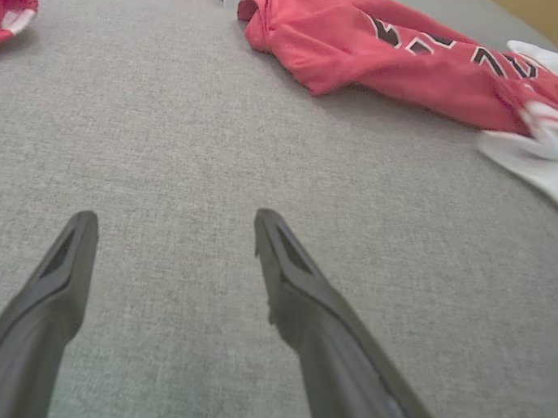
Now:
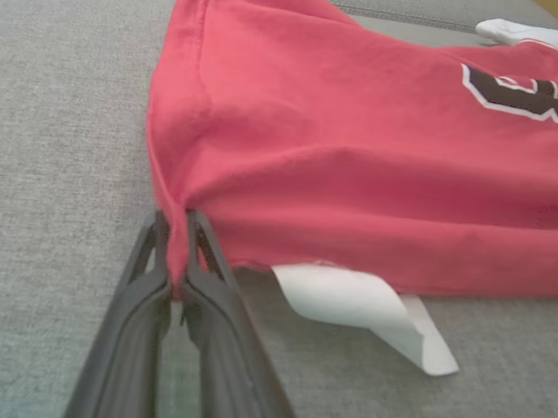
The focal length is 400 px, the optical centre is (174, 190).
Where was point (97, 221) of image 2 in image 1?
[178, 140]
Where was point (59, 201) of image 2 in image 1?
[154, 127]
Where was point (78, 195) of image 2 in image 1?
[165, 125]
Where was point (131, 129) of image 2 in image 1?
[198, 92]
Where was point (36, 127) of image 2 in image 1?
[134, 84]
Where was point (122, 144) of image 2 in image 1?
[192, 100]
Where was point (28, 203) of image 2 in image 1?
[134, 126]
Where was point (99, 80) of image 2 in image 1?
[174, 61]
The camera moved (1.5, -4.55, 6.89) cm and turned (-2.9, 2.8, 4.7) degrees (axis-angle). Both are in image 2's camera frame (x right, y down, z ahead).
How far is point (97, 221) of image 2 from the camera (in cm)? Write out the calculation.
Match in image 1: (178, 140)
Lens distortion: small
Corrected for the turn = (178, 140) rotated by (2.9, -2.8, -4.7) degrees = (153, 120)
Disparity in y = 120 - 221 = -101 px
Pixels from centre = 120 - 190 = -70 px
Depth = (focal length * move down - pixels from centre * move ahead) / disparity = (400 * (-4.55) - (-70) * 6.89) / (-101) = (-1820 - (-482.3)) / (-101) = -1337.7 / (-101) = 13.2 cm
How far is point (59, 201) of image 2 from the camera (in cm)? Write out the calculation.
Match in image 1: (154, 127)
Lens distortion: small
Corrected for the turn = (154, 127) rotated by (2.9, -2.8, -4.7) degrees = (128, 108)
Disparity in y = 108 - 201 = -93 px
Pixels from centre = 108 - 190 = -82 px
Depth = (focal length * move down - pixels from centre * move ahead) / disparity = (400 * (-4.55) - (-82) * 6.89) / (-93) = (-1820 - (-564.98)) / (-93) = -1255.02 / (-93) = 13.5 cm
